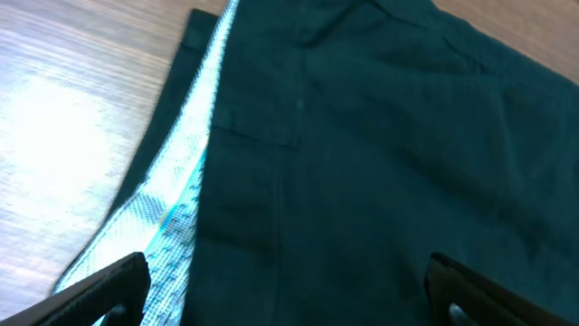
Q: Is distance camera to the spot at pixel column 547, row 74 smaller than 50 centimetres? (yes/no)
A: yes
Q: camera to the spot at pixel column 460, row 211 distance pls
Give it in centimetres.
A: The camera is 20.9 centimetres from the spot at pixel column 460, row 211.
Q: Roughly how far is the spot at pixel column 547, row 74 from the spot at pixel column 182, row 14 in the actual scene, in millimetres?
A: Around 304 millimetres.
